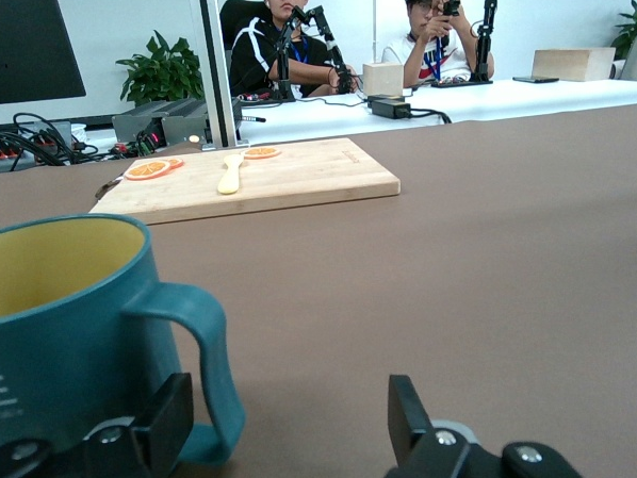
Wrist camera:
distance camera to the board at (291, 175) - 50 centimeters
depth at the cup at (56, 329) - 12 centimeters
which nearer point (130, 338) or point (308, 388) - point (130, 338)
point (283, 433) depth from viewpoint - 18 centimeters
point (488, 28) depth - 143 centimeters
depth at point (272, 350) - 24 centimeters
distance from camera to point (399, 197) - 46 centimeters
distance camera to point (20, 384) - 12 centimeters
